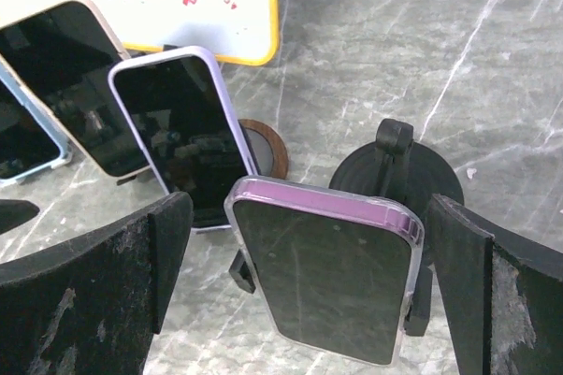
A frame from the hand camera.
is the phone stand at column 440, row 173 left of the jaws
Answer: no
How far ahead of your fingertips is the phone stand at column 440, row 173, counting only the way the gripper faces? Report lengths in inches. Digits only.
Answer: 4.7
